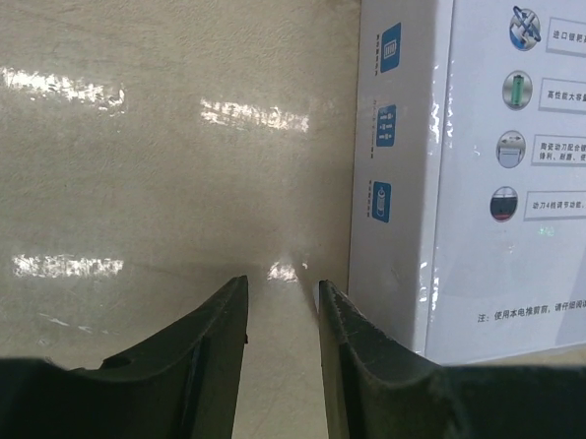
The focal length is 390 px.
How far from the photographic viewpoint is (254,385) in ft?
0.62

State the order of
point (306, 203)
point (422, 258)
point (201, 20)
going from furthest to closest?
1. point (306, 203)
2. point (201, 20)
3. point (422, 258)

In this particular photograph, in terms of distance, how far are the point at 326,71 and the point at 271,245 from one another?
8.3cm

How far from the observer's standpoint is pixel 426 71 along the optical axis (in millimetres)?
124

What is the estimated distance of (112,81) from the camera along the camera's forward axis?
0.15 m

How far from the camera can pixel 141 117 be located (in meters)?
0.15

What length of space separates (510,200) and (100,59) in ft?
0.54

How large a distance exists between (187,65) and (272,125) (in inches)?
1.64

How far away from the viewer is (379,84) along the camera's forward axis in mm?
155

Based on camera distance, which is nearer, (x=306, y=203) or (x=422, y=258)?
(x=422, y=258)

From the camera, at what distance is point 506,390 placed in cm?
3.2

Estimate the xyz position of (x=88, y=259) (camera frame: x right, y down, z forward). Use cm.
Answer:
(-8.4, 1.6, 15.8)

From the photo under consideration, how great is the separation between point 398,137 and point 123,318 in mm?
136

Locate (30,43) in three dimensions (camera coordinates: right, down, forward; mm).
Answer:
(-95, -63, 141)

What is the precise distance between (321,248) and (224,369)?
95 mm

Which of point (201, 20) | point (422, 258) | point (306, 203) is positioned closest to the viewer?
point (422, 258)

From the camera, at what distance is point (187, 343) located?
0.09 meters

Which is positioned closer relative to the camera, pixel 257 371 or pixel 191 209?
pixel 191 209

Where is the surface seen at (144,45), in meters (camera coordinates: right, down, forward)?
(-0.058, -0.068, 0.151)

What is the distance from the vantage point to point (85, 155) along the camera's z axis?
0.497ft

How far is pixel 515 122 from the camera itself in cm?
13.4

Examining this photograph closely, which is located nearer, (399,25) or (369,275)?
(399,25)

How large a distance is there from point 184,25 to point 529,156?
0.14 meters
